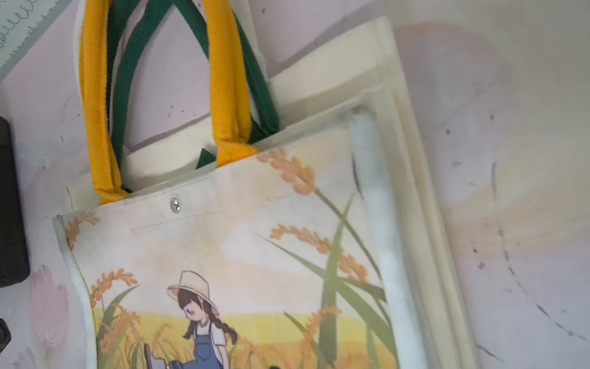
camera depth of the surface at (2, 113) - 43.5 cm.
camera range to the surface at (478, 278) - 18.2 cm.
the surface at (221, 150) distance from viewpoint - 19.8 cm.
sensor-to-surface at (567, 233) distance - 16.9 cm.
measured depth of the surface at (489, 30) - 18.4 cm.
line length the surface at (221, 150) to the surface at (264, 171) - 3.2 cm.
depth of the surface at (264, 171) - 19.2 cm.
